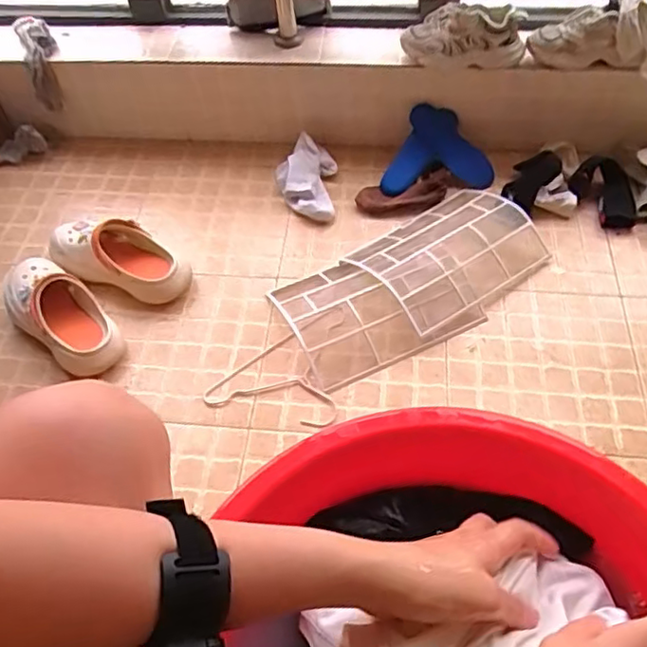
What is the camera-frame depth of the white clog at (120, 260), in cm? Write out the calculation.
Opposite edges: (53, 230), (192, 281)
Real span across the line of sight ≈ 26.7 cm
Apparent span = √((192 − 53)² + (281 − 230)²) = 148 px
Focal length ≈ 620 px
Depth = focal length × real span ÷ apparent span = 620 × 26.7 ÷ 148 = 111.9 cm
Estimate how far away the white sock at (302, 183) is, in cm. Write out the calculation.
Opposite edges: (306, 132), (306, 218)
Real span across the line of sight ≈ 17.6 cm
Apparent span = 218 − 132 = 86 px
Depth = focal length × real span ÷ apparent span = 620 × 17.6 ÷ 86 = 126.9 cm
